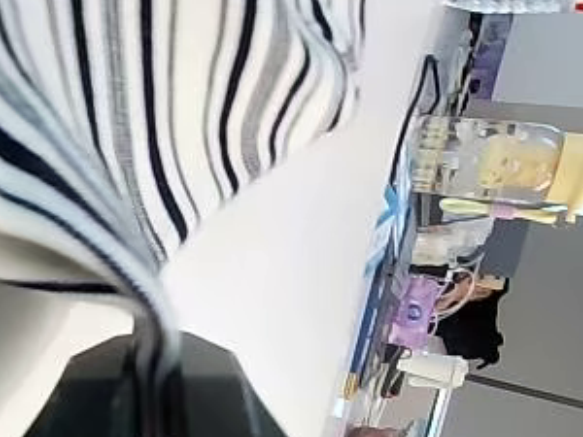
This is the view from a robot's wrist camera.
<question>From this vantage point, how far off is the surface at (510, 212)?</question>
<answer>roughly 67.9 cm</answer>
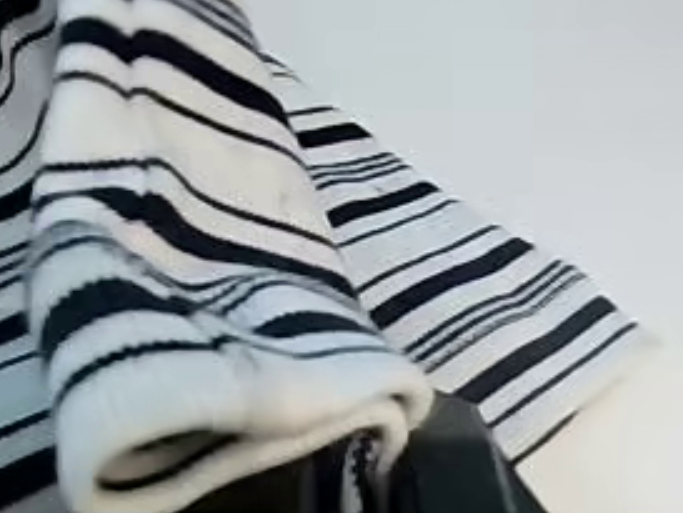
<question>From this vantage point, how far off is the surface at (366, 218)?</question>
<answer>roughly 15.1 cm</answer>
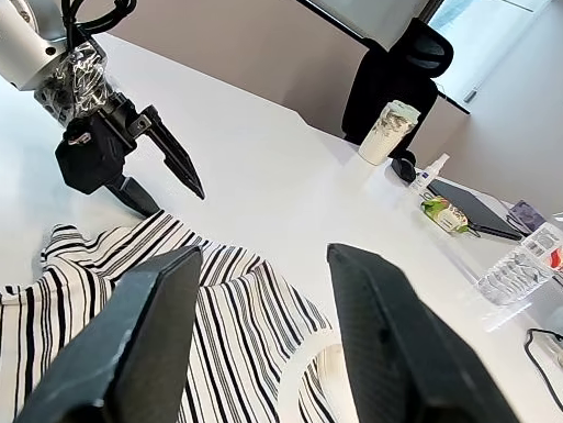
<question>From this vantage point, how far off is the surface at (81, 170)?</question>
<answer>roughly 25.5 cm</answer>
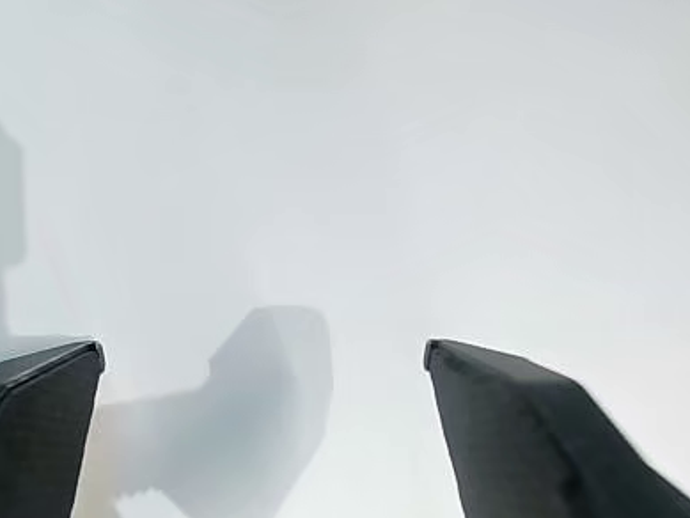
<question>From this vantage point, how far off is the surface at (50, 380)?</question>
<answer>roughly 7.4 cm</answer>
